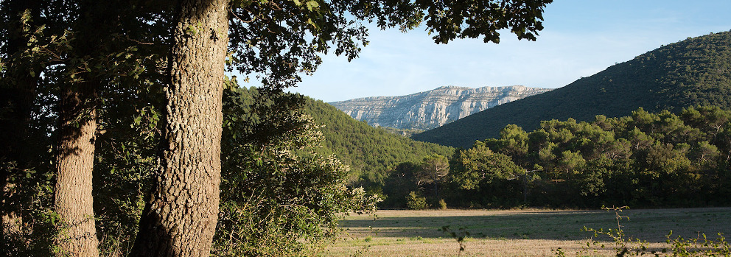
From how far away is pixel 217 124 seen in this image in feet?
12.3

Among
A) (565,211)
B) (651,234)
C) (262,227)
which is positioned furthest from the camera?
(565,211)

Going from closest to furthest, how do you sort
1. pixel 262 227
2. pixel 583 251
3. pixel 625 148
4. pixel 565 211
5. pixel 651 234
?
1. pixel 262 227
2. pixel 583 251
3. pixel 651 234
4. pixel 565 211
5. pixel 625 148

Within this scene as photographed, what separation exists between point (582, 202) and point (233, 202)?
47562 millimetres

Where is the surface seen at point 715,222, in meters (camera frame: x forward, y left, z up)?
(26.27, -20.02, -5.39)

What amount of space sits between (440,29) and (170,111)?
11.7 feet

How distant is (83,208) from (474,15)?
5.90 m

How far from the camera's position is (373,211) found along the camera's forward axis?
7.75 metres

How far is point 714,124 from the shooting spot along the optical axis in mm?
55844

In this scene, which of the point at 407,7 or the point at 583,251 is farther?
the point at 583,251

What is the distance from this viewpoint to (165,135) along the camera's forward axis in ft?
11.7

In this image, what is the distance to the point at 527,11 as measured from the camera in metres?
5.18

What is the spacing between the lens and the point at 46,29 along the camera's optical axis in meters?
6.77

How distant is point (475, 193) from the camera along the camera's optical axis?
187ft

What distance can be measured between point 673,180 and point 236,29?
155 feet

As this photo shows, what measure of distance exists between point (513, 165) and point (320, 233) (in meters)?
53.4

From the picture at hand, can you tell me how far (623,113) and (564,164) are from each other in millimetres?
30565

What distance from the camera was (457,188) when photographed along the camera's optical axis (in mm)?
57969

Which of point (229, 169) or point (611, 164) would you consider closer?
point (229, 169)

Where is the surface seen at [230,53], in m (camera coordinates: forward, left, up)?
(5.80, 1.70, 0.95)

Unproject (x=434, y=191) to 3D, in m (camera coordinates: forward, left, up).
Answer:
(62.91, -9.43, -8.67)

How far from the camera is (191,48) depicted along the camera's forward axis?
143 inches
